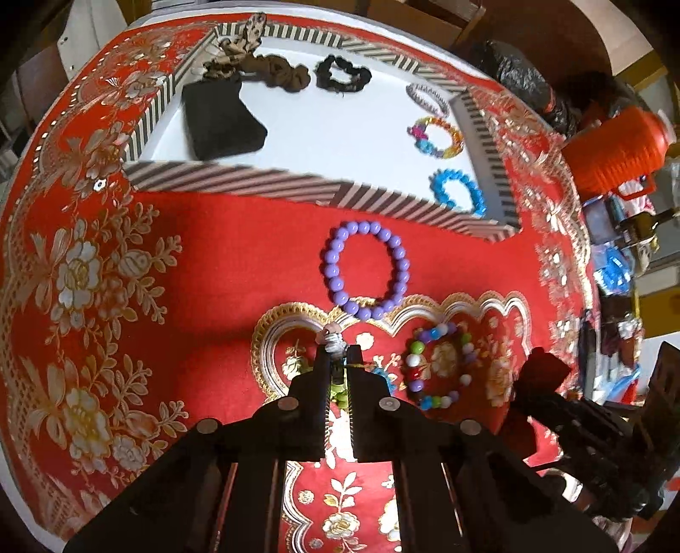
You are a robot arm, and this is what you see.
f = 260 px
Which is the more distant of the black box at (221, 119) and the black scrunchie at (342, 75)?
black scrunchie

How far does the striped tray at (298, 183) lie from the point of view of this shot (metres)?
0.150

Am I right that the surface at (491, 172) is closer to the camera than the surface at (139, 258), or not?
No

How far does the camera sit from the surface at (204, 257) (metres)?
0.148

